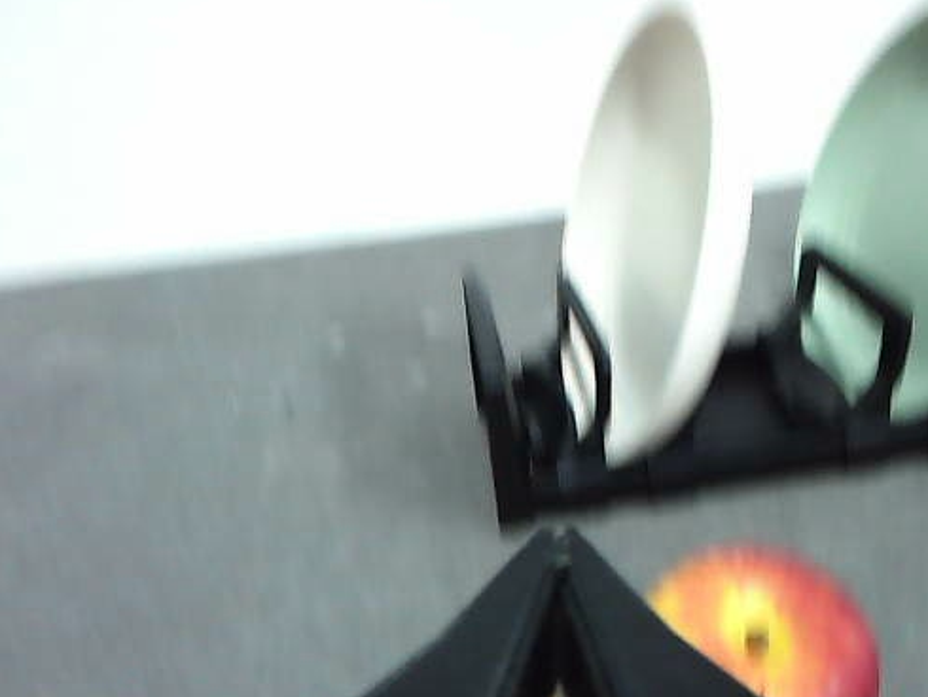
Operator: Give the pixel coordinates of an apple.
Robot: (x=769, y=629)
